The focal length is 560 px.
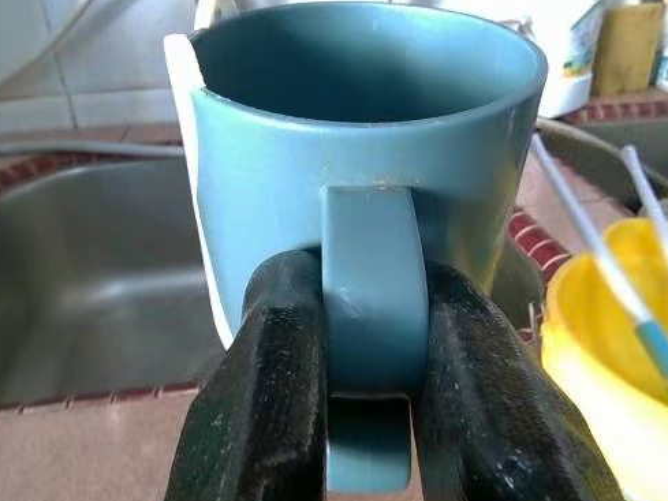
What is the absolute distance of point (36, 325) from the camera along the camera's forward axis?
0.478 metres

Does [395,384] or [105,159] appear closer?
[395,384]

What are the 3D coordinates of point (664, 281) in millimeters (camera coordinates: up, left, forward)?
(-12, -132, 222)

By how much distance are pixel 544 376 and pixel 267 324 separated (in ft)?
0.115

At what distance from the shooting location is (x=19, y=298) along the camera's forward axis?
465mm

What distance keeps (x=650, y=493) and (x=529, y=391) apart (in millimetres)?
121

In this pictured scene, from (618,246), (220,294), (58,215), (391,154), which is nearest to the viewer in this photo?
(391,154)

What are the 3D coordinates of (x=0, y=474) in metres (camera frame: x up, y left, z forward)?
(-0.086, 0.127, 0.208)

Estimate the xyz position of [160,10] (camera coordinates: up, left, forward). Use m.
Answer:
(0.234, 0.169, 0.521)

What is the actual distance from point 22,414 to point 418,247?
22.2 cm

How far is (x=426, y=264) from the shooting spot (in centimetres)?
9.1

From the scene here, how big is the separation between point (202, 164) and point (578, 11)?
0.491m

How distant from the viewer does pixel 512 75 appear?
0.426 feet

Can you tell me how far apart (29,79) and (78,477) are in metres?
0.465

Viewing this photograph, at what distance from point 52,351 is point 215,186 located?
44.7 cm

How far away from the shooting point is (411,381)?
0.078 m

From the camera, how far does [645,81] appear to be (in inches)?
23.62

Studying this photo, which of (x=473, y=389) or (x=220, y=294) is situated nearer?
(x=473, y=389)

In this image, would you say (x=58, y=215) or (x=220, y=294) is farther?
(x=58, y=215)

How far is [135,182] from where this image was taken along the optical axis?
0.515 meters

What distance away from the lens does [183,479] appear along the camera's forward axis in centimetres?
5.8

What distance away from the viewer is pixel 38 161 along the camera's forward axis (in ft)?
1.623

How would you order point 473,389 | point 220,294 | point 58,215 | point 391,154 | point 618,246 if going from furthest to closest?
point 58,215
point 618,246
point 220,294
point 391,154
point 473,389
